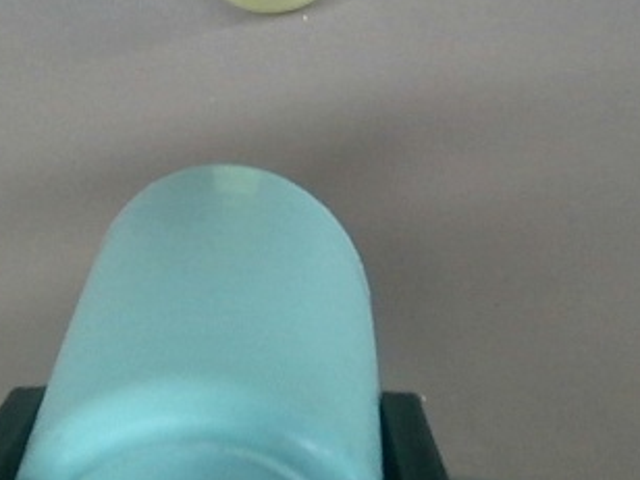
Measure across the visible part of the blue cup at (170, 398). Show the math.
True size ≈ 5.4 cm
Edge pixels: (44, 398), (377, 398)
Size in pixels = 377 - 44 = 333 px
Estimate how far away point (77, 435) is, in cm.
11.4
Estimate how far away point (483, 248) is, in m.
0.39
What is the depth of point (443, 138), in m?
0.38
